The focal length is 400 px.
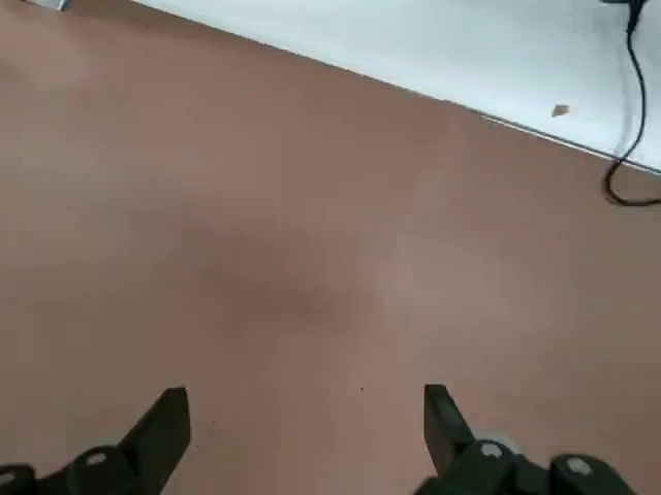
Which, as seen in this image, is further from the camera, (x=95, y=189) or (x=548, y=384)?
(x=95, y=189)

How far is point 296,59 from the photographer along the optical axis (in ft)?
1.383

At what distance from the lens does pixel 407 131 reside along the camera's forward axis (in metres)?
0.413

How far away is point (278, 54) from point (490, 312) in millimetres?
348

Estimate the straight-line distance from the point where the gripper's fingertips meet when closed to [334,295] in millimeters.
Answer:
254

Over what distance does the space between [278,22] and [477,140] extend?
9.78 inches

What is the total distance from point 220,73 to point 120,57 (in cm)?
11.2

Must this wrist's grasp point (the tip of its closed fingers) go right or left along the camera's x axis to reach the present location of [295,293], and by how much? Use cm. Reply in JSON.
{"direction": "left", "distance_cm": 2.8}

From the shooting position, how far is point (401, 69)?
417 mm

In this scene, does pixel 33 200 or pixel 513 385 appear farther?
pixel 33 200

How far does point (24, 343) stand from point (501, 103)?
0.561 metres

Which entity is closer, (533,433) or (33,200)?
(533,433)

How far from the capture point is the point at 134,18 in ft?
1.411

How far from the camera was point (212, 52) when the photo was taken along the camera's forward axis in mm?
425

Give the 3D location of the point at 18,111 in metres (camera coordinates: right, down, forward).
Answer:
(-0.340, -0.149, 0.430)

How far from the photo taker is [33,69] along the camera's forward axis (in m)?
0.431

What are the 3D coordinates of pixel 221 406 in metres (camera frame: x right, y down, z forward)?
(-0.114, 0.163, 0.410)

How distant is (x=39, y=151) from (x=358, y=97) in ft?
1.140

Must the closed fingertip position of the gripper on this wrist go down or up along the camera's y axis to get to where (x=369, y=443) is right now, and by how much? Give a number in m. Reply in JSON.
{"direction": "down", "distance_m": 0.143}

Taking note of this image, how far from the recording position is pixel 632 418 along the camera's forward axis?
393 mm

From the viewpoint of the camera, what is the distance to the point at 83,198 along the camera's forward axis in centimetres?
42.4

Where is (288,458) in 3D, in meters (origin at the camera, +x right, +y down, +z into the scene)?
(-0.044, 0.214, 0.405)

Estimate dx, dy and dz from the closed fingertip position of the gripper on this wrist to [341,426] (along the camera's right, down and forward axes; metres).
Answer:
(0.018, 0.125, 0.249)

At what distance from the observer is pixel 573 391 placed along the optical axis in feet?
1.299

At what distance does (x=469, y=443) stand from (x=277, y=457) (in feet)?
1.169
